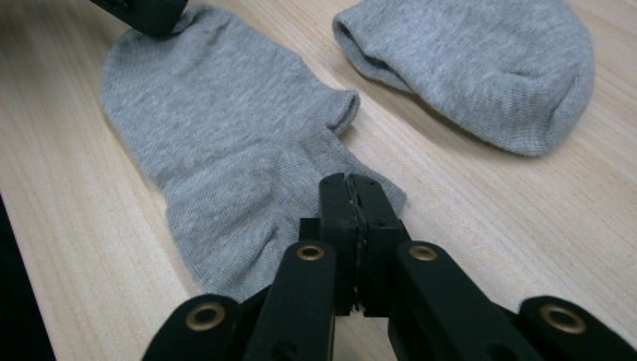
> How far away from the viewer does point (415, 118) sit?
Around 5.2 inches
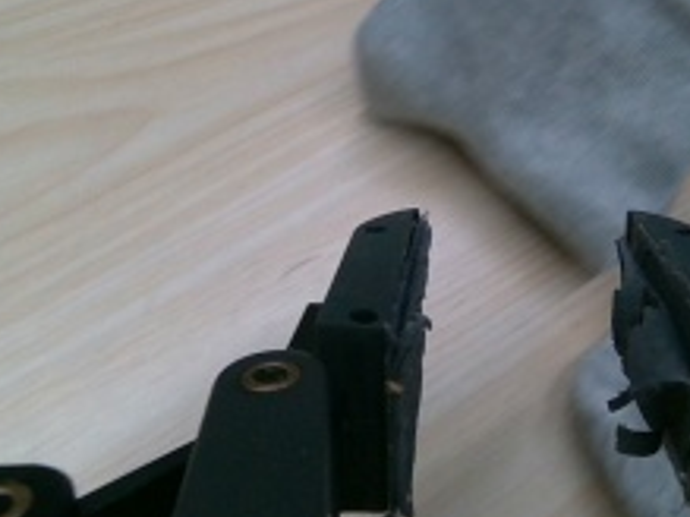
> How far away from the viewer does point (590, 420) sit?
Around 5.1 inches
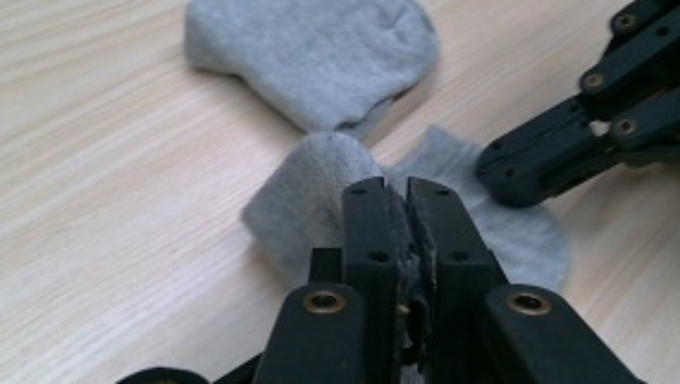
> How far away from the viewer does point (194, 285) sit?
Around 6.3 inches
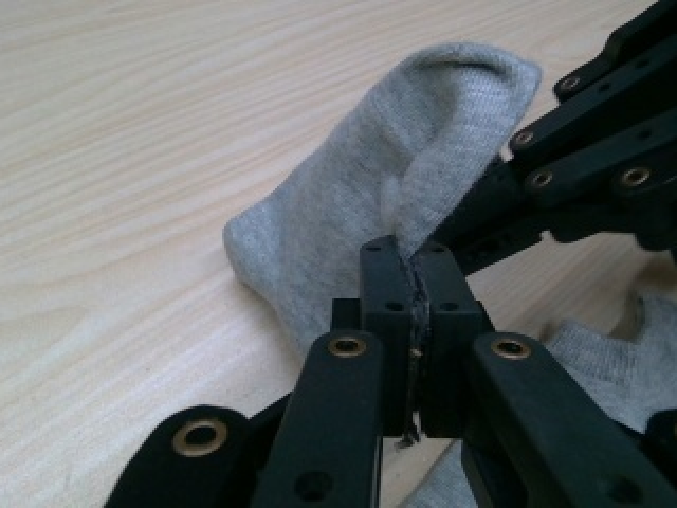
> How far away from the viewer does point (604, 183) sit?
Around 4.0 inches
